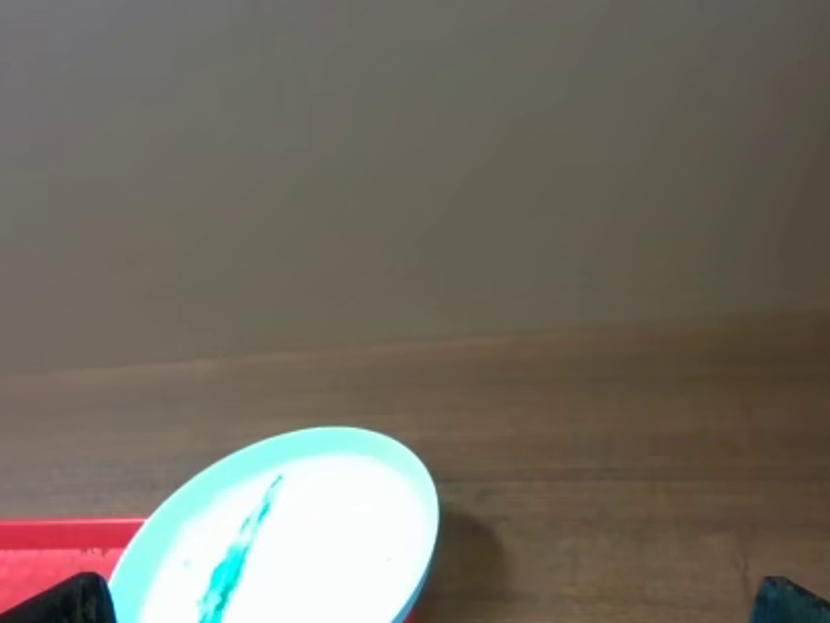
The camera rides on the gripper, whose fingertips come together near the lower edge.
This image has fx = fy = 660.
my fingertips and the back mint plate at (x=285, y=567): how far apart? (Unit: mm) Number only.
281

